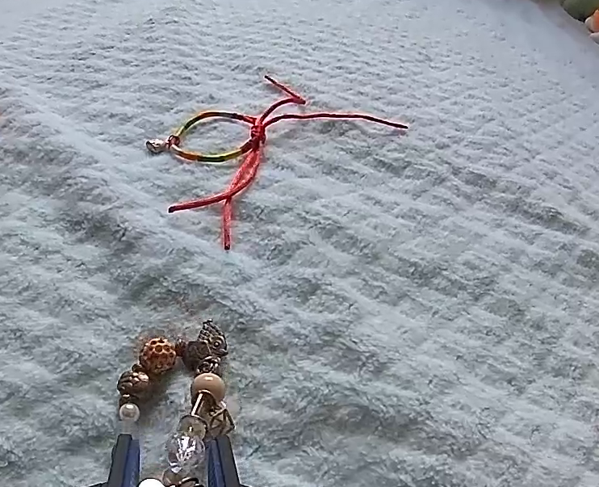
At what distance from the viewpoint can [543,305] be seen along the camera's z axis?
0.651ft

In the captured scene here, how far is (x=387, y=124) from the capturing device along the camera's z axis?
11.13 inches

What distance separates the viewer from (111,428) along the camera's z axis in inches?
4.96

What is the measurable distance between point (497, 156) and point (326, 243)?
0.155 m

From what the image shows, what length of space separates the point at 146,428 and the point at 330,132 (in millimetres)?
191

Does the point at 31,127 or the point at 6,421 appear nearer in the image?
the point at 6,421

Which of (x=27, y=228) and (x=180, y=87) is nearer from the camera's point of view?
(x=27, y=228)

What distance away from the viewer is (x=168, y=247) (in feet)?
0.587

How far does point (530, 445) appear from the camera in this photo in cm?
14.5

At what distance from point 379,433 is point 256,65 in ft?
0.861

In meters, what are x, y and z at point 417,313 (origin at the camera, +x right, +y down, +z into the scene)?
(0.044, 0.024, 0.179)

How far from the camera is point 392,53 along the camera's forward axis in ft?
1.293

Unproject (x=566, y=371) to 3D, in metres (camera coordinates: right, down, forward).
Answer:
(0.109, 0.043, 0.174)

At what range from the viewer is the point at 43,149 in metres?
0.219

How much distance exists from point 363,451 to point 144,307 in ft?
0.279

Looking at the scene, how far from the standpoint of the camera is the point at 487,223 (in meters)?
0.233

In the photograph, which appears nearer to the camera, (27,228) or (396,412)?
(396,412)
